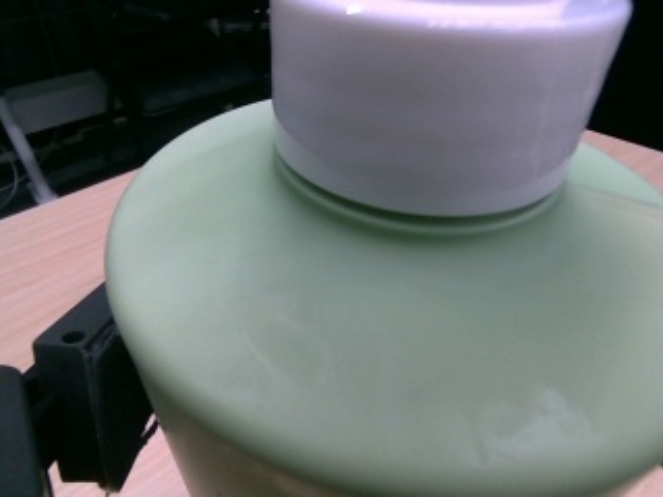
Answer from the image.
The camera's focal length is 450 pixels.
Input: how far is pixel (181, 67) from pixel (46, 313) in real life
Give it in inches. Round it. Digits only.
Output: 48
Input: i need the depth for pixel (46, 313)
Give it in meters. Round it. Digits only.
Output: 0.33
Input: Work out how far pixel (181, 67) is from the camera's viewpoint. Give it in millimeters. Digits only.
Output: 1369
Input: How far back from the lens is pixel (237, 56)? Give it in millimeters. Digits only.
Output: 1434
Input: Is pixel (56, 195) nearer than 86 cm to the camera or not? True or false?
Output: false
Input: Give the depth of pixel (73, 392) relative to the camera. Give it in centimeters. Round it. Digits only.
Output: 7
